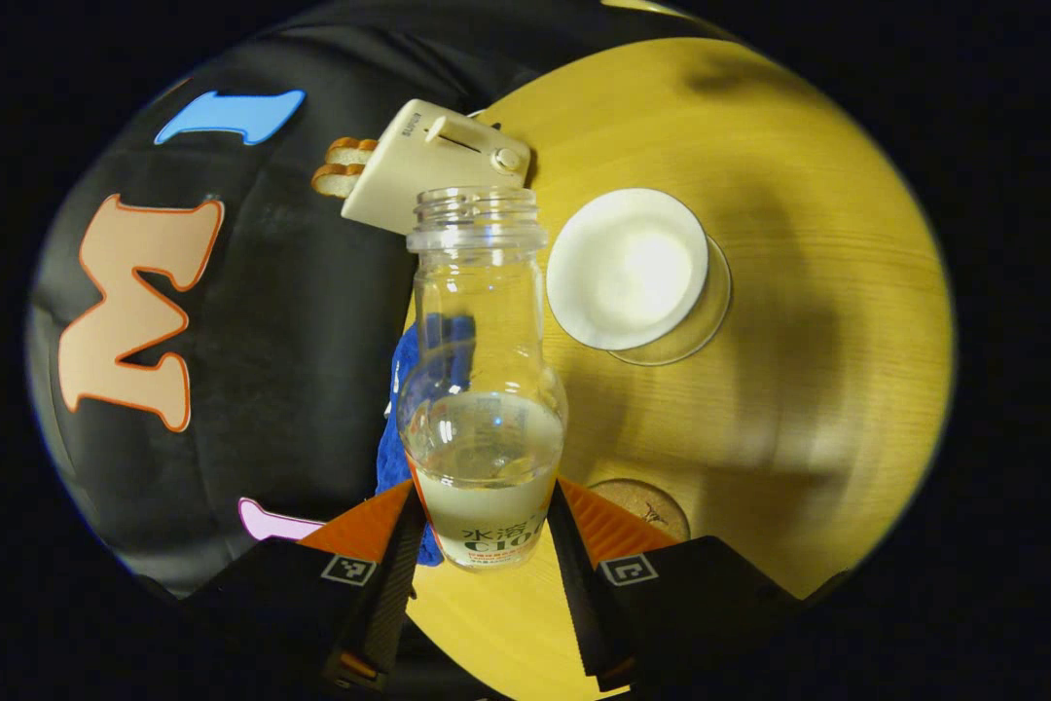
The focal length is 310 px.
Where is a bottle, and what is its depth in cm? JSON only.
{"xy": [481, 388], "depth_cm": 8.6}
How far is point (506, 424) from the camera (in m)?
0.087
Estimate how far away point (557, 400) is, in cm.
9.5
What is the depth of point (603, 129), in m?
0.214
